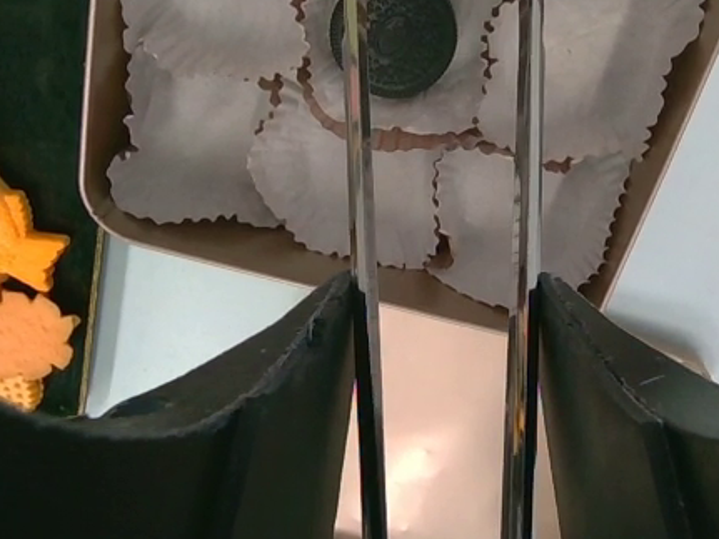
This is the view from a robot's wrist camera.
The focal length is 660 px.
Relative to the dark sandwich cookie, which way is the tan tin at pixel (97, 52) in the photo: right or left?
left

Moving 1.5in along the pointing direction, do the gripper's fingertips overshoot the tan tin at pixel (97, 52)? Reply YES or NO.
NO

